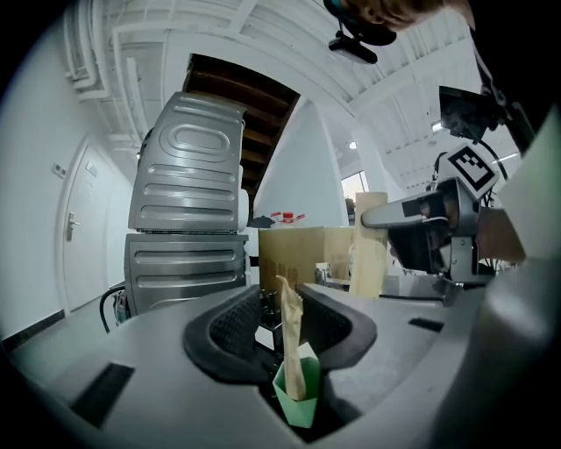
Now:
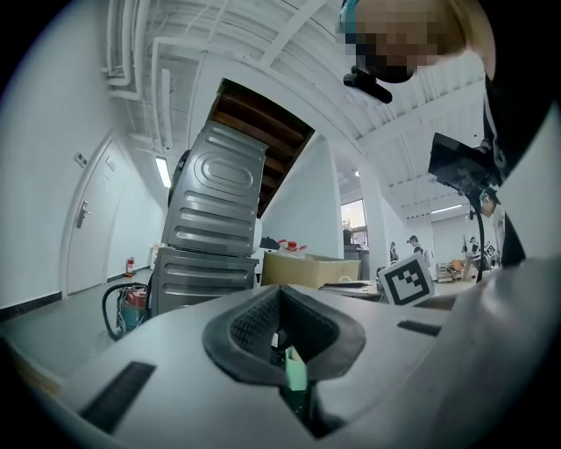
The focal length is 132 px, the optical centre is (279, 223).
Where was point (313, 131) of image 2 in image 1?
[298, 95]
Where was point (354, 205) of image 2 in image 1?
[354, 178]
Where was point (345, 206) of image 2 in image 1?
[345, 180]
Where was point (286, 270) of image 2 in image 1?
[284, 243]
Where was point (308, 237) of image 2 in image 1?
[306, 208]
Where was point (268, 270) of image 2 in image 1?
[264, 248]
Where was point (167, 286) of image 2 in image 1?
[141, 278]
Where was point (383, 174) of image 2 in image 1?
[379, 140]
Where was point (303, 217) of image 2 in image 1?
[299, 189]
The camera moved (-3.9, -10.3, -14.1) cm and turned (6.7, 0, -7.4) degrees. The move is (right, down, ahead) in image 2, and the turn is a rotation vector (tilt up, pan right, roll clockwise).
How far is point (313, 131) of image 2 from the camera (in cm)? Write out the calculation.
Match in image 1: (298, 95)
Lens distortion: too large to triangulate
Depth by eye ≈ 148.9 cm
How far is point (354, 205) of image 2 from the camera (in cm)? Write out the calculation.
Match in image 1: (354, 178)
Lens distortion: too large to triangulate
Depth by eye ≈ 373.5 cm
